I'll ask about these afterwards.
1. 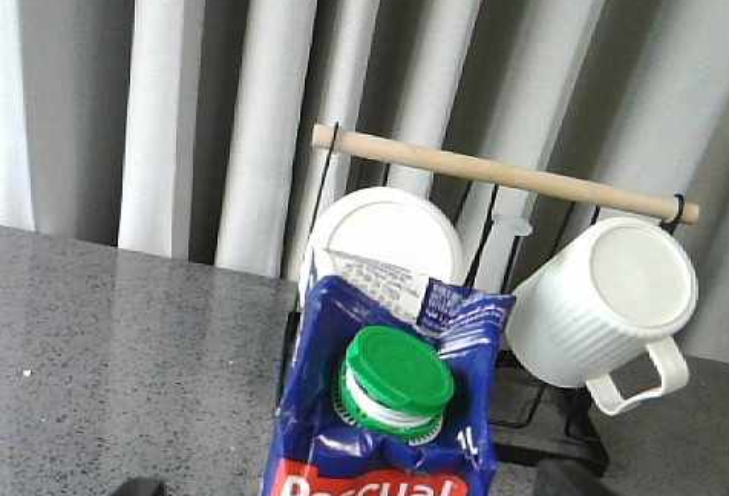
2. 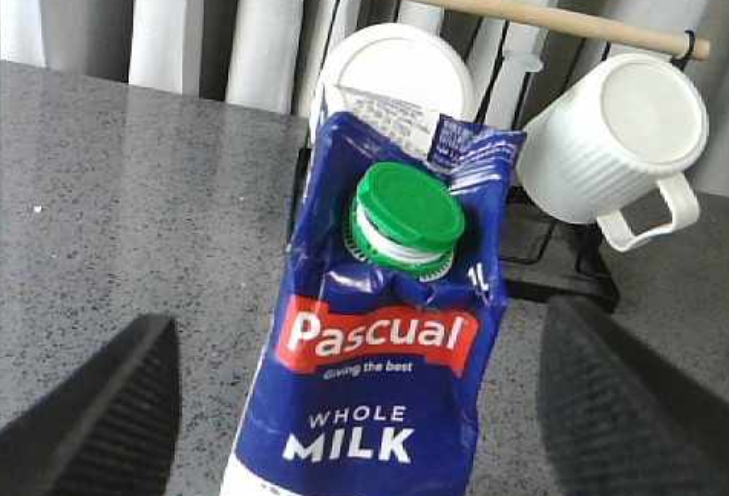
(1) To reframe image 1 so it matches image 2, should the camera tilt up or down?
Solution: down
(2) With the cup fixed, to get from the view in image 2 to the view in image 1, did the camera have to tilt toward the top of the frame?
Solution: yes
